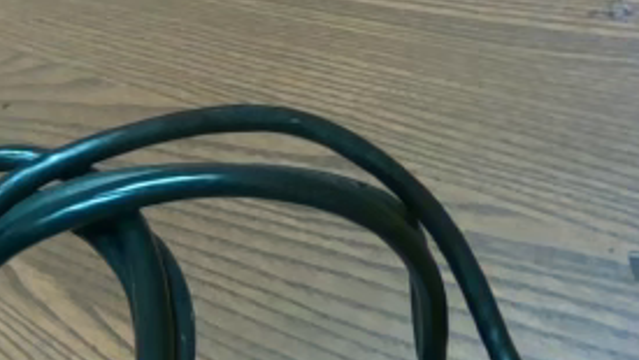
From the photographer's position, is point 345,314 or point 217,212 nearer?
point 345,314

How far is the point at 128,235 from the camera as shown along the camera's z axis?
0.101 m

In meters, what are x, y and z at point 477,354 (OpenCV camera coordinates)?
(0.056, 0.064, 0.296)

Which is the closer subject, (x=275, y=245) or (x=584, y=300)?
(x=584, y=300)

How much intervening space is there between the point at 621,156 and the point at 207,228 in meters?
0.179

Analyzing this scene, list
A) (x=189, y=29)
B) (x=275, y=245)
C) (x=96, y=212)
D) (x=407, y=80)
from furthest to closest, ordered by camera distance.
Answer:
(x=189, y=29) > (x=407, y=80) > (x=275, y=245) > (x=96, y=212)

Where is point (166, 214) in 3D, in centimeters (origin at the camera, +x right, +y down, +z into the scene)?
(-7.8, 1.8, 37.5)

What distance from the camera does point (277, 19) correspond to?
0.433 m

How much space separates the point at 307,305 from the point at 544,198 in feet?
0.343

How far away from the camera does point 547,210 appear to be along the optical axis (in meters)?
0.322

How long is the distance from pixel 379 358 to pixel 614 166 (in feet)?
0.395

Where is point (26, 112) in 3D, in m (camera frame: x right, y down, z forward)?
(-0.186, -0.043, 0.457)

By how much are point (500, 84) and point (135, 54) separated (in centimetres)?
21.8

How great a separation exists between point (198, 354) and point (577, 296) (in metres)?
0.151

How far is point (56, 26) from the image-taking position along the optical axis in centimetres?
50.1

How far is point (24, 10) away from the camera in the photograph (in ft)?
1.726

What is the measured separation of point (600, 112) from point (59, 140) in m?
0.285

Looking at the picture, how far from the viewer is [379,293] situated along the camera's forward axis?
32.0cm

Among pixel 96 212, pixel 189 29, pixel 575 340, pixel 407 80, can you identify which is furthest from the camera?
pixel 189 29

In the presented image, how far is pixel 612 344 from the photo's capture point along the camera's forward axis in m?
0.285

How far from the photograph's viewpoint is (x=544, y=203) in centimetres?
32.3

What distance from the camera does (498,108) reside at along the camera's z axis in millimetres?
356

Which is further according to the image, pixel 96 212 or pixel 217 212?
pixel 217 212
